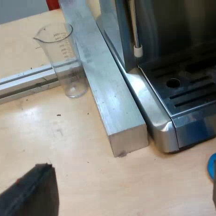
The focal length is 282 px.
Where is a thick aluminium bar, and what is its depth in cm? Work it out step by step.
Position in the image: (108, 100)
Edge pixels: (87, 79), (118, 68)
Apparent span = √((118 − 87)² + (79 − 68)²) = 33 px
Real span ≈ 5.0 cm
Depth = focal length × real span ÷ apparent span = 282 × 5.0 ÷ 33 = 42.7 cm
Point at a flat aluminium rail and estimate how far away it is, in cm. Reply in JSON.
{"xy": [12, 86], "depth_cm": 47.2}
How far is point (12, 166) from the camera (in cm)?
40.1
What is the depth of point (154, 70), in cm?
41.3
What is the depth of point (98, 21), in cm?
52.5
